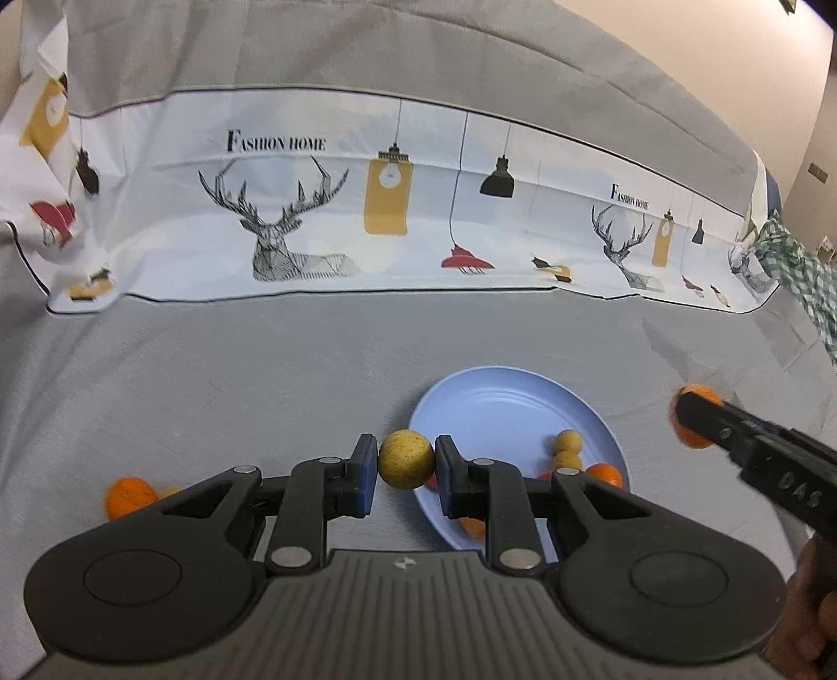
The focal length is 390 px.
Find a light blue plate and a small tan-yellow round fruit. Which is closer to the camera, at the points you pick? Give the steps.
Light blue plate: at (502, 408), depth ≈ 34.1 cm
Small tan-yellow round fruit: at (406, 458), depth ≈ 13.4 cm
Depths: 13.4 < 34.1
Answer: small tan-yellow round fruit
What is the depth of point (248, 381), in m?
0.307
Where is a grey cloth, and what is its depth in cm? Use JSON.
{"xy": [236, 377], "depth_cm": 30.6}
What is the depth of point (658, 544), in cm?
5.3
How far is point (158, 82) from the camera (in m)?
0.305
